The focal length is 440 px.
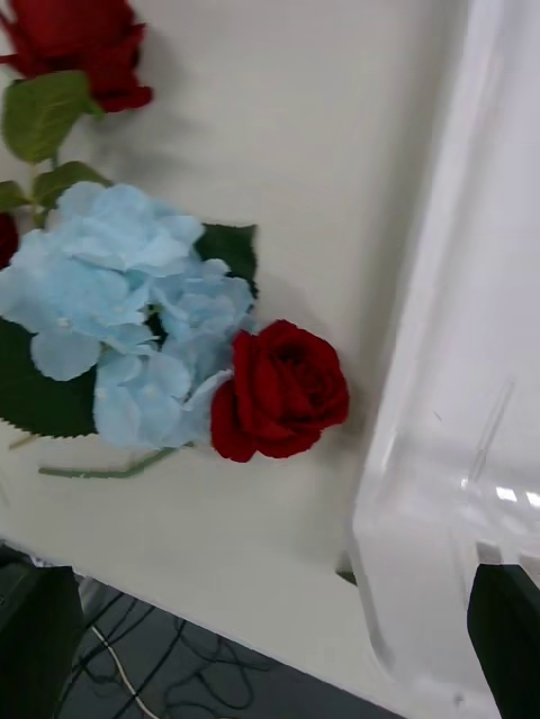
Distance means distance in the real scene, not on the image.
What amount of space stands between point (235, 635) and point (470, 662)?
0.838ft

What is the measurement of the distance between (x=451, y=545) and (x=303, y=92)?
29.0cm

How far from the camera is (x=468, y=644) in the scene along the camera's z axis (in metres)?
0.222

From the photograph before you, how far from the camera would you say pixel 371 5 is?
23.1 cm

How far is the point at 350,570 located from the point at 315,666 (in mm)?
119

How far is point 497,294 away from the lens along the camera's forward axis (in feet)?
0.805

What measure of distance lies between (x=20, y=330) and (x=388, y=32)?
0.825 feet

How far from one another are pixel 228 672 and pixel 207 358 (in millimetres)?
1472

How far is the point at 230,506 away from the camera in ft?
1.184

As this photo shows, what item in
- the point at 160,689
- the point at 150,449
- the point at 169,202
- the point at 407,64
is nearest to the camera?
the point at 407,64

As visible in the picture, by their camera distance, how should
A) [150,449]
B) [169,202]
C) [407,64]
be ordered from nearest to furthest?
1. [407,64]
2. [169,202]
3. [150,449]

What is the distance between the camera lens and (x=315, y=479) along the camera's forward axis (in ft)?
1.079

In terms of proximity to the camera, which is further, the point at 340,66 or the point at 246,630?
the point at 246,630

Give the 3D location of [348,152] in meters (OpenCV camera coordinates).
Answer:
(0.049, -0.122, 0.256)

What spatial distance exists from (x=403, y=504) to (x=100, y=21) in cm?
33.5

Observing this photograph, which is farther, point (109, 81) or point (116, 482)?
point (116, 482)

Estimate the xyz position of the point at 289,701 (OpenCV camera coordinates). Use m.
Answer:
(0.077, 1.037, 1.328)

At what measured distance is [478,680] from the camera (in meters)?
0.207

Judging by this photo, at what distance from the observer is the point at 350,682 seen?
382 mm

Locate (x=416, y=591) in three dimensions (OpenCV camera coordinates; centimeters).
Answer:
(8.6, 13.0, 24.6)

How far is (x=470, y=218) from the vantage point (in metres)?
0.238

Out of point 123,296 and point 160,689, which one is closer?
point 123,296

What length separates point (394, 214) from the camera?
0.259 meters
